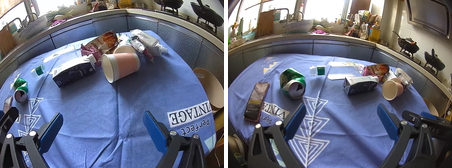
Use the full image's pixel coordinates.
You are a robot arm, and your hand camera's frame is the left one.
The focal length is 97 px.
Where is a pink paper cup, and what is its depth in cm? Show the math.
Position in the image: (121, 66)
Edge pixels: (115, 53), (126, 75)
Apparent size = √((126 - 115)² + (75 - 53)²) = 25 px
Real size ≈ 5.8 cm
Depth = focal length · real size / apparent size = 97 · 5.8 / 25 = 22.5 cm
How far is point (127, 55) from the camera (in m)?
0.22
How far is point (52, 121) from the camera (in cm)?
8.7
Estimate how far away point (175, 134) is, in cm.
5.8
